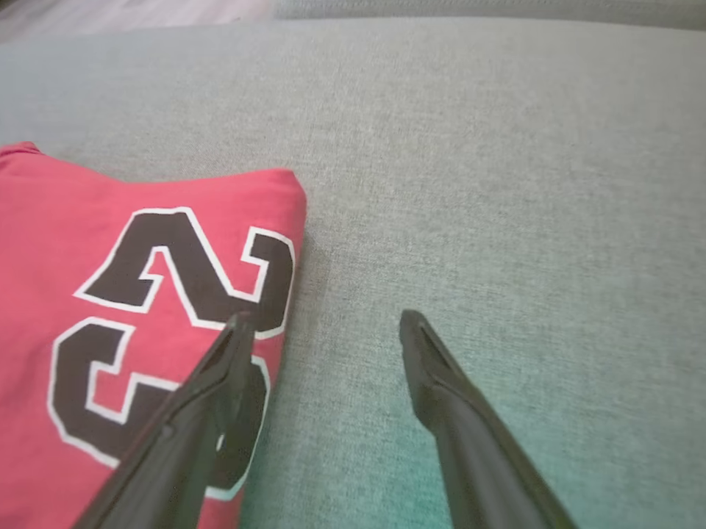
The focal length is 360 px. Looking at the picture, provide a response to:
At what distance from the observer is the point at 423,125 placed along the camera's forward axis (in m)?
0.206

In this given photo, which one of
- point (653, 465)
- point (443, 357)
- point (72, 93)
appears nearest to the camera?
point (443, 357)

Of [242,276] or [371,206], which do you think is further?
[371,206]

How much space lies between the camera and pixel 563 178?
180 millimetres

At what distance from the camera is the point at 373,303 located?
0.147m

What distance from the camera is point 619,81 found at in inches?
9.05

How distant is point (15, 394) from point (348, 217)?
148 mm

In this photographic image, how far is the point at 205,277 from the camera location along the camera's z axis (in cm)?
12.0

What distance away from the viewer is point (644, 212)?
16.8 cm

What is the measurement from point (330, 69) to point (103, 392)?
0.760 feet

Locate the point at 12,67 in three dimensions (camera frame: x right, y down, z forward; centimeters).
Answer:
(-31.8, -18.7, 31.4)

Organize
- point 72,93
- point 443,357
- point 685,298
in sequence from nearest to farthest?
point 443,357, point 685,298, point 72,93

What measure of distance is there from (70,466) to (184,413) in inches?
2.88

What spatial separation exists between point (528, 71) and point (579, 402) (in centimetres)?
20.2

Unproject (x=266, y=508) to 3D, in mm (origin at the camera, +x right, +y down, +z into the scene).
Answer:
(-29, 83, 114)

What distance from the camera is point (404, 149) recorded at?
19.5cm

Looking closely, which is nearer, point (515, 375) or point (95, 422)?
point (95, 422)

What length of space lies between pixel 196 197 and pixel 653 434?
18.2 cm

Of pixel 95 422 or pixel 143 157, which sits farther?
pixel 143 157

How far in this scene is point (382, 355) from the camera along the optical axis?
13.6 cm

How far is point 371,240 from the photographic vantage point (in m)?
0.164

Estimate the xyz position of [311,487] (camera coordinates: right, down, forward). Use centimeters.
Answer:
(-1.4, 7.6, 11.6)

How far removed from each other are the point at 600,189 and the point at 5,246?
267 mm
